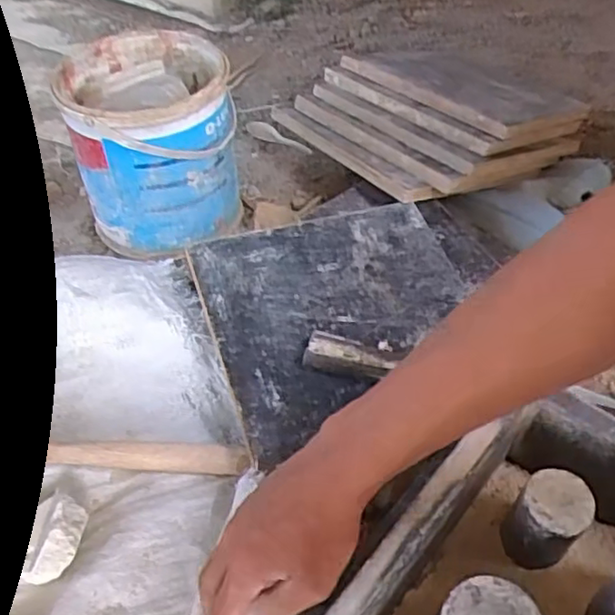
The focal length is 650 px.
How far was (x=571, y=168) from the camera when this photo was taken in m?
0.799

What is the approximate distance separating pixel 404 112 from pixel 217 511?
1.601 ft

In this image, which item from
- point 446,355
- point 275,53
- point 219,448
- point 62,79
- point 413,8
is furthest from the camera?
point 413,8

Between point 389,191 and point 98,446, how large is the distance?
15.38 inches

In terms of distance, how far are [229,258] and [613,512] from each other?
385 millimetres

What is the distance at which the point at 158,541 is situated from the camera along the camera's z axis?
1.697 feet

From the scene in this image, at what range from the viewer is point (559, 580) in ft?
1.483

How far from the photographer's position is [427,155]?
0.718 m

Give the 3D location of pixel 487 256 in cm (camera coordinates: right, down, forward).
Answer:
(19.0, -5.4, 68.9)

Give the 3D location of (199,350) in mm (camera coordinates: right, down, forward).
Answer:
(-102, 41, 619)

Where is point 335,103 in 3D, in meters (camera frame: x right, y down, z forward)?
(0.033, -0.245, 0.788)

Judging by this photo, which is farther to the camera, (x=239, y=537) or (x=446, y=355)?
(x=239, y=537)

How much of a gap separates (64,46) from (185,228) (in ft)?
1.955

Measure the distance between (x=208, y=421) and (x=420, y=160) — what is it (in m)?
0.361

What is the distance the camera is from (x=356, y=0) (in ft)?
3.822

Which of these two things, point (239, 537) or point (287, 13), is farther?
point (287, 13)

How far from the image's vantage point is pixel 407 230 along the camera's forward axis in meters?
0.670

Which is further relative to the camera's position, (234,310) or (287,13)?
(287,13)

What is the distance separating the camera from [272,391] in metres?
0.546

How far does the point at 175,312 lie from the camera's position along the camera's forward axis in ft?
2.082

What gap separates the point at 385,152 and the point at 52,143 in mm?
447

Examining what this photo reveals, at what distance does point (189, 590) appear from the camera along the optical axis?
0.498 metres

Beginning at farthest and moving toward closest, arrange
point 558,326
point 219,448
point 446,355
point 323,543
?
point 219,448 → point 323,543 → point 446,355 → point 558,326
